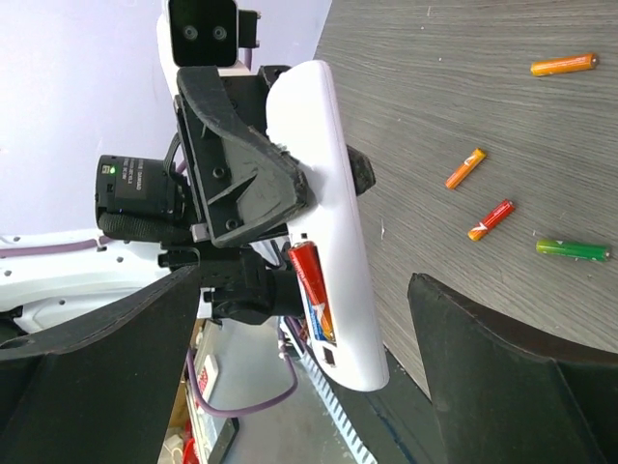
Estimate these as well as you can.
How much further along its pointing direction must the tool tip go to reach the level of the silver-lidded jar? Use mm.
I don't see the silver-lidded jar anywhere in the frame.

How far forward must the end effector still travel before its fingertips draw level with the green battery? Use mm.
about 70 mm

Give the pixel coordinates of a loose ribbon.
I can't tell, because I don't see any loose ribbon.

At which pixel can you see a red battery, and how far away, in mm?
(310, 285), 159 mm

